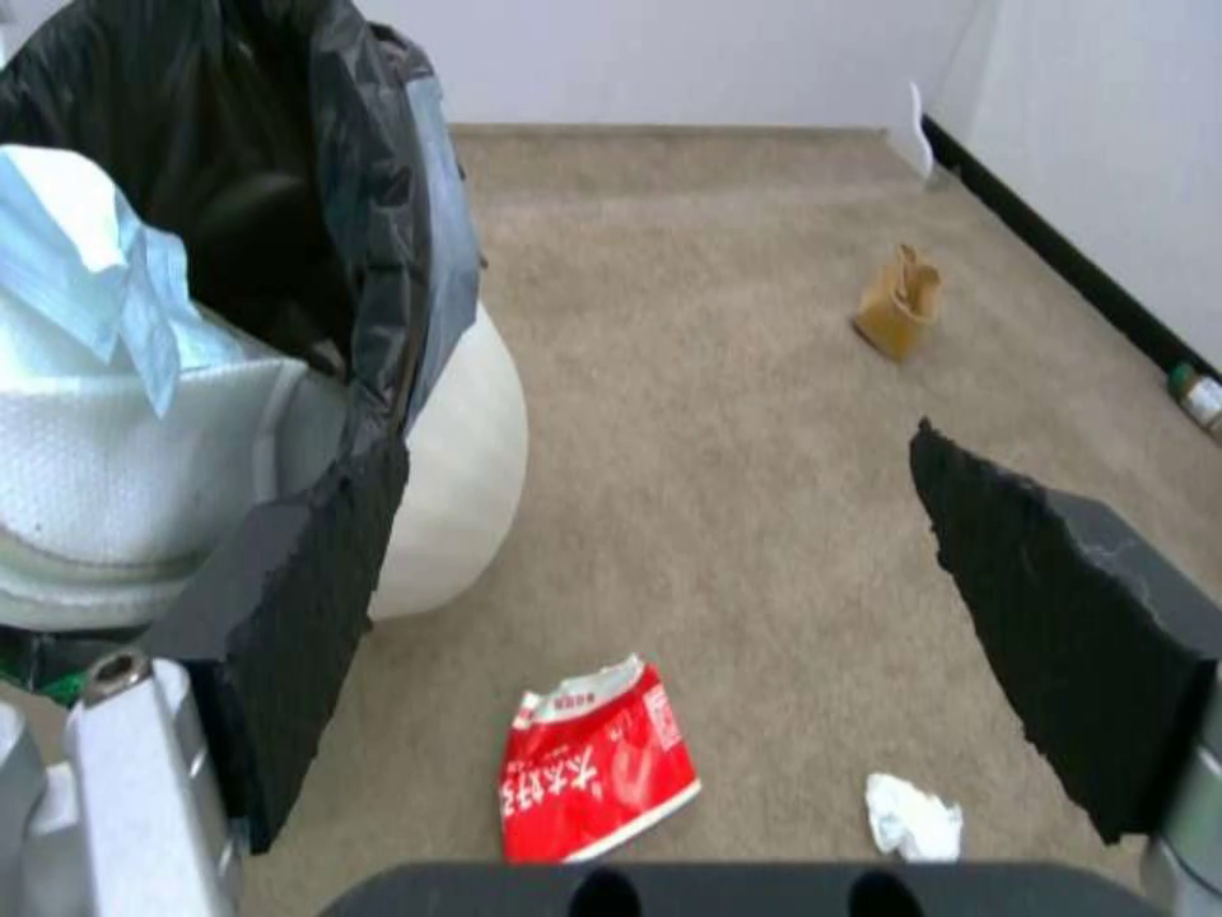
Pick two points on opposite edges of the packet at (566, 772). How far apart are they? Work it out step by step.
Actual size ≈ 15.2 cm
Edge pixels: (499, 797), (680, 732)
Apparent size = √((680 - 499)² + (797 - 732)²) = 192 px
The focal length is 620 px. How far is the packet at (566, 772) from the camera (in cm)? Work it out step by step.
Depth = focal length × actual size / apparent size = 620 × 15.2 / 192 = 49.1 cm
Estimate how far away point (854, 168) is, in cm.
133.2
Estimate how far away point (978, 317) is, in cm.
110.3
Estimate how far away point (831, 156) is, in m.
1.332
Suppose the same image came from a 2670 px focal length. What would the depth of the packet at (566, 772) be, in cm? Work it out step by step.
Depth = focal length × actual size / apparent size = 2670 × 15.2 / 192 = 211.4 cm
